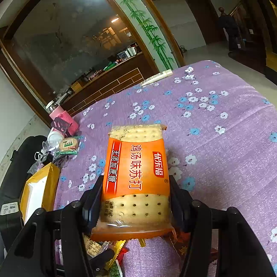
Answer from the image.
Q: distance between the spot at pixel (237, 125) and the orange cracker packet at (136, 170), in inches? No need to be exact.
8 in
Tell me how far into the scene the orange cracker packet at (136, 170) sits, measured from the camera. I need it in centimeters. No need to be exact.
11 cm
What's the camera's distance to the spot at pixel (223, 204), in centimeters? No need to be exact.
13 cm
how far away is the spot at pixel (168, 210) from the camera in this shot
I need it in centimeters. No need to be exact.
9 cm
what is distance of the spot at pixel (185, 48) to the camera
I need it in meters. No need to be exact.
3.16 m
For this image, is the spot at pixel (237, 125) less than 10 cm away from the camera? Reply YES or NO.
NO
